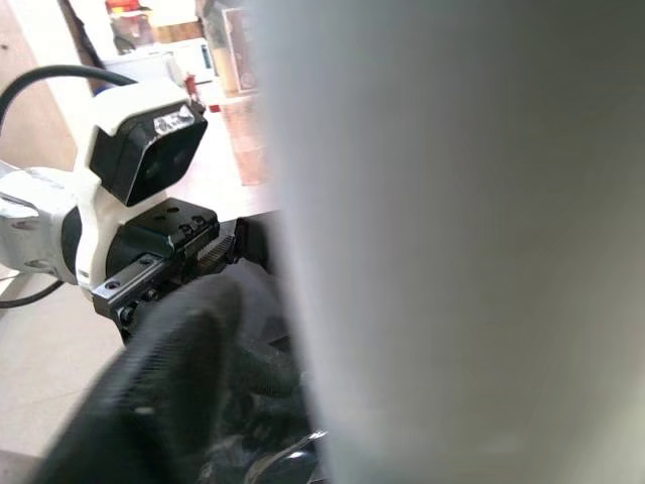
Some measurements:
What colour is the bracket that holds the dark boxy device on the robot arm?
The bracket is white.
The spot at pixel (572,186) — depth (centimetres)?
4.1 cm
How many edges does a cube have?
Twelve edges
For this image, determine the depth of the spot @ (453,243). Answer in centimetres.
4.8 cm
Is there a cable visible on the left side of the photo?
Yes, a cable curves along the left side.
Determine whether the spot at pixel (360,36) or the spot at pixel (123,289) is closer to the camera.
the spot at pixel (360,36)
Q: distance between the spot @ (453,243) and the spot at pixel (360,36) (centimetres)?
2.5 cm
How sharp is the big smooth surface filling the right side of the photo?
Blurry and out of focus
